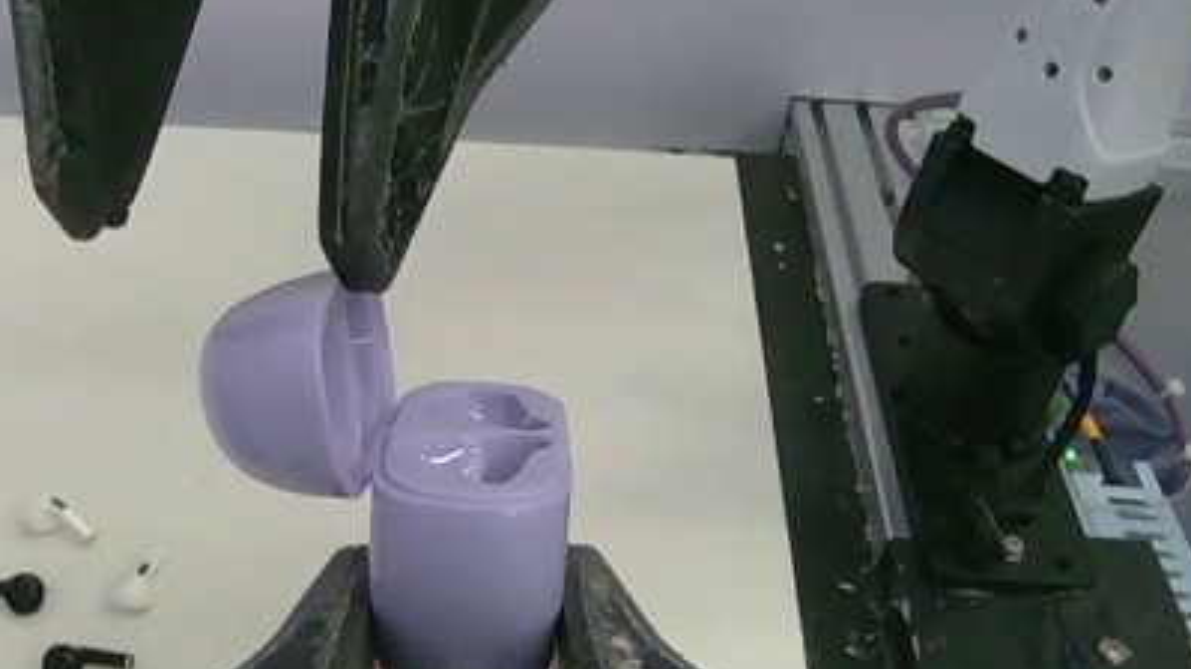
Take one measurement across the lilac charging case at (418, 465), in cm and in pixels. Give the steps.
Physical span ≈ 4.6 cm
Endpoints: (289, 285), (551, 649)
Span in the image = √((551 - 289)² + (649 - 285)²) = 448 px
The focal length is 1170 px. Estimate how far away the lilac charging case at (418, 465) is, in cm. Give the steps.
Distance from the camera = focal length × physical span / span in the image = 1170 × 4.6 / 448 = 12.0 cm
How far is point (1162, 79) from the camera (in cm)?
39.8
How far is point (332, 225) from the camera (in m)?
0.118
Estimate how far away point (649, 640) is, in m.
0.112
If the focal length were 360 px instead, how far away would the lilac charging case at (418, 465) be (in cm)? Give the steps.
Distance from the camera = focal length × physical span / span in the image = 360 × 4.6 / 448 = 3.7 cm
